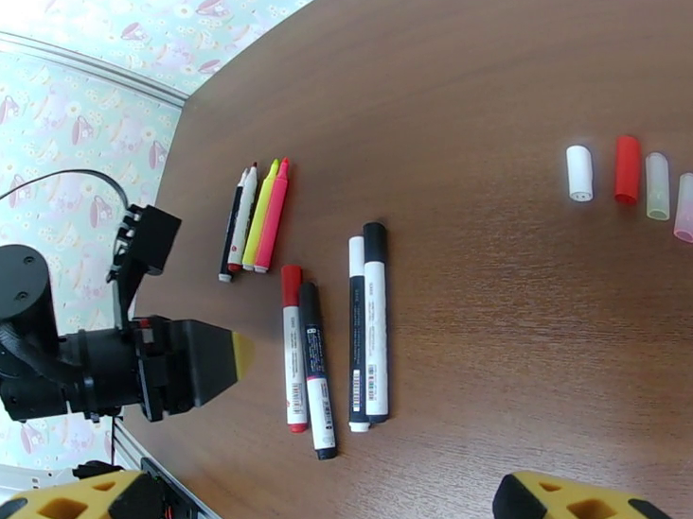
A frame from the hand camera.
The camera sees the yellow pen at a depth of 40.2 centimetres.
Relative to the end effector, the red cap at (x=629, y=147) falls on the right.
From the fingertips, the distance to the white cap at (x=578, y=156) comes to 21.4 centimetres.
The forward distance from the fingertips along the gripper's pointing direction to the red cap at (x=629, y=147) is 12.7 centimetres.
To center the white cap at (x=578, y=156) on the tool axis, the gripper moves 13.9 centimetres right and 7.0 centimetres up.
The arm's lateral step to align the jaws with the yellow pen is 8.5 centimetres left.
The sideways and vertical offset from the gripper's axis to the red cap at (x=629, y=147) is 16.4 centimetres right and 8.3 centimetres up.
